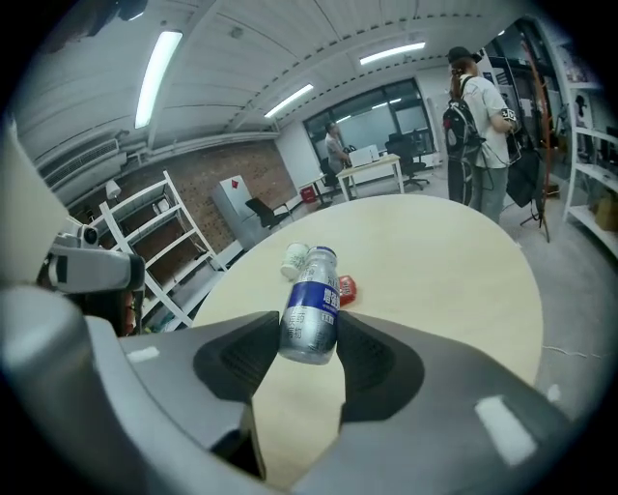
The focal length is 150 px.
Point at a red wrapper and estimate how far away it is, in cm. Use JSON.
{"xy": [346, 288], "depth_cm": 27.2}
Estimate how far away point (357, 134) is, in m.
3.786
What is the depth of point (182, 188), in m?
2.245
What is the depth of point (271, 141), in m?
4.489
